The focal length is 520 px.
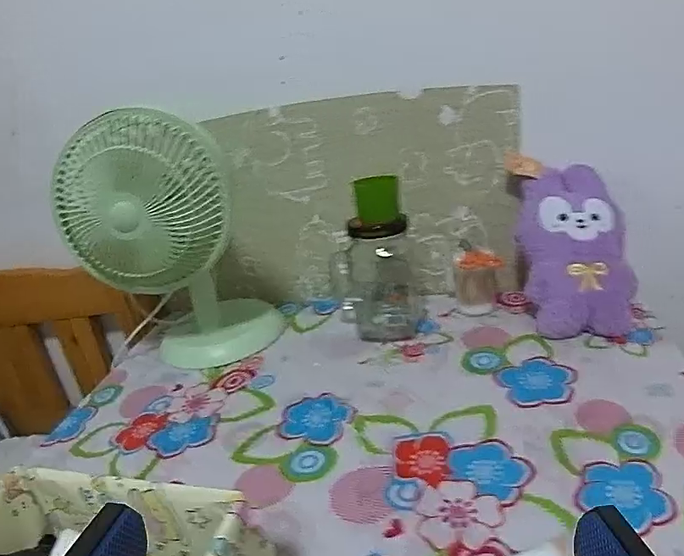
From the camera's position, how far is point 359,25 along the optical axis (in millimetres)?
623

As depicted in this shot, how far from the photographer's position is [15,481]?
298 millimetres

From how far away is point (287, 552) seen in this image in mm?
331

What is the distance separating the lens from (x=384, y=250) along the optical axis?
580 millimetres

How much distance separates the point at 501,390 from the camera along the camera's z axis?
481 millimetres

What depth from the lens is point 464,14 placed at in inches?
23.39

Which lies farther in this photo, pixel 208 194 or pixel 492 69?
pixel 492 69

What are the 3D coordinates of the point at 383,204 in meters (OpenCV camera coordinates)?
(0.045, -0.081, 0.574)

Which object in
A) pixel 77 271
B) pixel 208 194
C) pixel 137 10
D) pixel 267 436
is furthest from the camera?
pixel 77 271

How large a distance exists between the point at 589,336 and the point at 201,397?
0.449 meters

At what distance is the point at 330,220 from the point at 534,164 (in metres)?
0.287

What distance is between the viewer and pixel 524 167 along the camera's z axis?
2.066 feet

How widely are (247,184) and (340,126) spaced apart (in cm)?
15.6

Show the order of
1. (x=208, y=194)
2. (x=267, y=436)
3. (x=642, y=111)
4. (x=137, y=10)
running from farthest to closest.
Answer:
(x=137, y=10), (x=642, y=111), (x=208, y=194), (x=267, y=436)

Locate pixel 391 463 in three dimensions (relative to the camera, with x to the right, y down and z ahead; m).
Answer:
(0.040, 0.151, 0.407)

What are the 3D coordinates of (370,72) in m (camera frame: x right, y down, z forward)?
(0.035, -0.270, 0.645)

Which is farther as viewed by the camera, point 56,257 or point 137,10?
point 56,257

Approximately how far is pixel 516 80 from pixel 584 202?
0.179 m

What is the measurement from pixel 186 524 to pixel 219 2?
64.6 cm

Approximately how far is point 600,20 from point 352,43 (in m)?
0.324

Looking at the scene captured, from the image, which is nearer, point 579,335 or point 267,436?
point 267,436

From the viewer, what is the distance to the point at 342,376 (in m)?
0.554

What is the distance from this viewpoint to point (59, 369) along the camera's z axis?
35.75 inches
